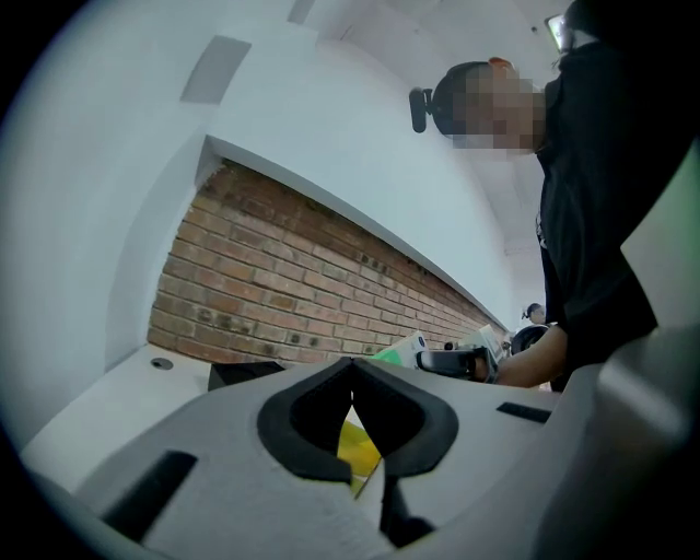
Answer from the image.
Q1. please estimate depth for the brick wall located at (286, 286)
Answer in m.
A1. 0.590 metres.

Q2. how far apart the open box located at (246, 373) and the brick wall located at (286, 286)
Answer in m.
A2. 0.329 metres.

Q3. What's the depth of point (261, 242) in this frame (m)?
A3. 0.546 metres.

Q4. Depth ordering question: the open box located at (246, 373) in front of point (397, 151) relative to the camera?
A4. Yes.

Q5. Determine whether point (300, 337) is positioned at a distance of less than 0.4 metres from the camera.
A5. No.

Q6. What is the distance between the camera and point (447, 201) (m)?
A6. 1.030 metres.

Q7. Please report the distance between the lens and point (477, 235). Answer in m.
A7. 1.395 metres.

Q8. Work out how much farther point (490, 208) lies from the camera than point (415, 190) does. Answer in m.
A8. 1.160 metres.

